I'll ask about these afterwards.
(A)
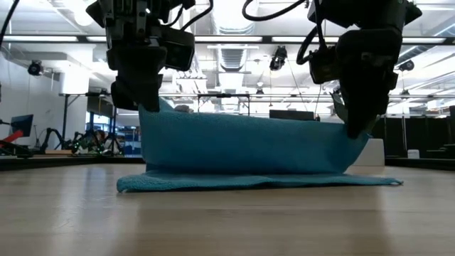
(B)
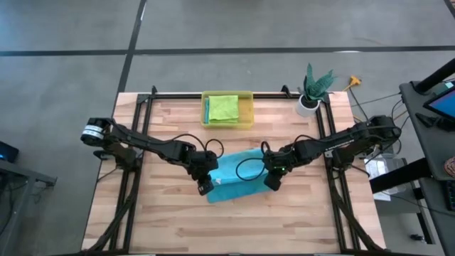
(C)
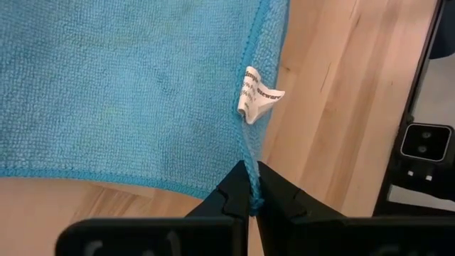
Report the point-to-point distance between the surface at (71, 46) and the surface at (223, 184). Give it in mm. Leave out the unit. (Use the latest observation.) 127
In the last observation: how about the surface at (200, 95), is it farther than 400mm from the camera No.
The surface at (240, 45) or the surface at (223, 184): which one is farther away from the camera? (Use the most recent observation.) surface at (240, 45)
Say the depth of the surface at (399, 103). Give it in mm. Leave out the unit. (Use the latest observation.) 298
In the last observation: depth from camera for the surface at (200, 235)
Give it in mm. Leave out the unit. 35
